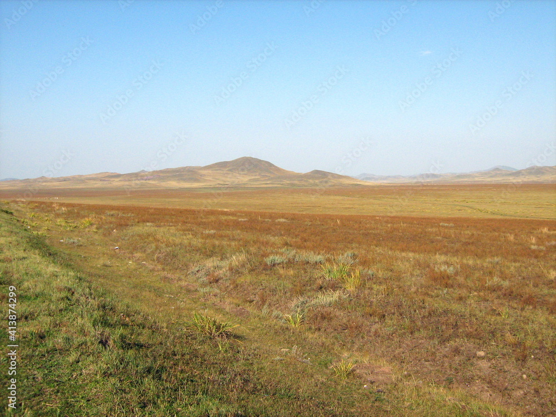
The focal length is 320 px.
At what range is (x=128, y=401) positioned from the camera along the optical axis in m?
4.29

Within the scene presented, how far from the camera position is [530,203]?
5734 centimetres

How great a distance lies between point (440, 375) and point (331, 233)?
1564 centimetres

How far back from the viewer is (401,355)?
7398 mm

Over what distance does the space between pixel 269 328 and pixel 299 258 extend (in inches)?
226

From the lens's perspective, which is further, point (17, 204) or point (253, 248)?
point (17, 204)

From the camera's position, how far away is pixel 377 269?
12.4 meters

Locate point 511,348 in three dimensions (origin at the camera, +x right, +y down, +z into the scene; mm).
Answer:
(5154, 3102, 7078)

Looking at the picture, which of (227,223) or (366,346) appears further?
(227,223)

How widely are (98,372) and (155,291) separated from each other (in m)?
6.96

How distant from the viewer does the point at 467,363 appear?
6.84m

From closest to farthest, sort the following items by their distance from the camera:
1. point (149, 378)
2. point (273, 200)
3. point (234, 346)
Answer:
point (149, 378)
point (234, 346)
point (273, 200)

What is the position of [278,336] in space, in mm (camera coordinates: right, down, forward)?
(7, 3282, 8203)

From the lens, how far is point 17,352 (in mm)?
4793

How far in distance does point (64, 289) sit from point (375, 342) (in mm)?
7708

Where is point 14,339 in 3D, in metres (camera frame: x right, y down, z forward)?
(-4.20, 2.09, 5.10)

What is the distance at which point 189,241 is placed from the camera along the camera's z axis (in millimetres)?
18688

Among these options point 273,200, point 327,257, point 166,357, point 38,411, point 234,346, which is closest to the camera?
point 38,411

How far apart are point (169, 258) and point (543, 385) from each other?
1475 cm

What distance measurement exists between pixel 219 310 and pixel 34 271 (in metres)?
5.32

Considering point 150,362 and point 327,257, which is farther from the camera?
point 327,257

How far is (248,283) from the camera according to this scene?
12062mm

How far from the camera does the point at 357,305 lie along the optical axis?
956 centimetres
